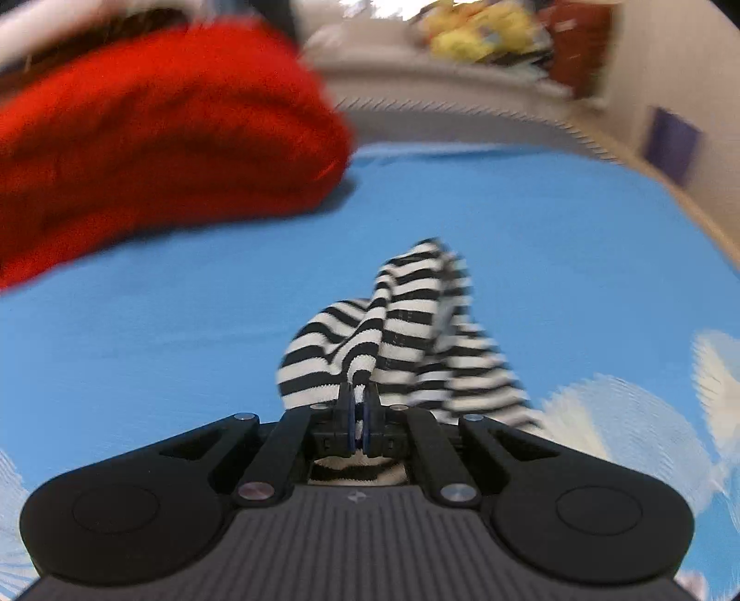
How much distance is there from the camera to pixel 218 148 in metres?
0.281

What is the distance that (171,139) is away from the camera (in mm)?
252

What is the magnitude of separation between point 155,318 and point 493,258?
367 millimetres

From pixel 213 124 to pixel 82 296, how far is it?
252 mm

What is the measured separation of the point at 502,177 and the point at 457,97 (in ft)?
1.365

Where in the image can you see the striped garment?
[397, 333]

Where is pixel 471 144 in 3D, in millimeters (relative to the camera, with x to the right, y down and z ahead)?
(224, -339, 622)

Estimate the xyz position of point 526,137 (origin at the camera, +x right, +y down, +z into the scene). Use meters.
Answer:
(0.410, -0.430, 0.709)

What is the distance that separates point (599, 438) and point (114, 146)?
50.3 cm

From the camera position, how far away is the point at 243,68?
246mm

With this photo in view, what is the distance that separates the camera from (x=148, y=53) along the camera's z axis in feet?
0.717

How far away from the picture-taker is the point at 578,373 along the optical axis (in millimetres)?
267

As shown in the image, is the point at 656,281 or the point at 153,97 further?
the point at 656,281

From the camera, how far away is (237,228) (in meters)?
0.394

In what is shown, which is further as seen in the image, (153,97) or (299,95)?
(299,95)

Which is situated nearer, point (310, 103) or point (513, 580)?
point (513, 580)

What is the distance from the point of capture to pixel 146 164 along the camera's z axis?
0.266 meters

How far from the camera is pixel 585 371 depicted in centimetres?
26.8
